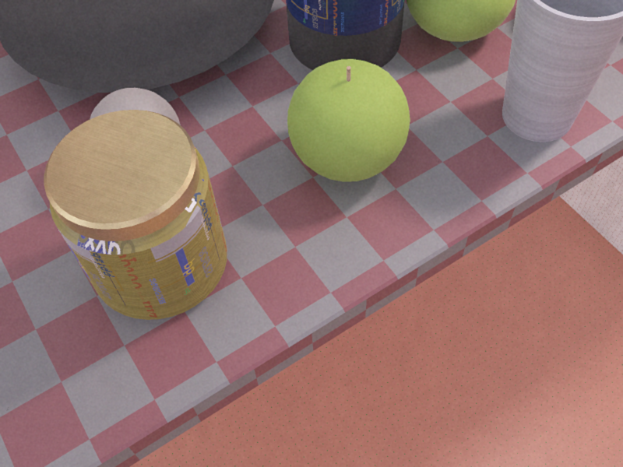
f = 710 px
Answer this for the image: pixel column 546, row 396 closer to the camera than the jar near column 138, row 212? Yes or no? no
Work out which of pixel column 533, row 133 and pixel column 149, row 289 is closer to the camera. pixel column 149, row 289
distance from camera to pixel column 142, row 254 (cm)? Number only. 35.9
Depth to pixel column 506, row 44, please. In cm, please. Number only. 54.2
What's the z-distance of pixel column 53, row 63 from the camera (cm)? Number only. 52.8
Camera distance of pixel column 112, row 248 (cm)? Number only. 35.5
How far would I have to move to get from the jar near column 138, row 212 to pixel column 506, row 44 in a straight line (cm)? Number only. 33.5
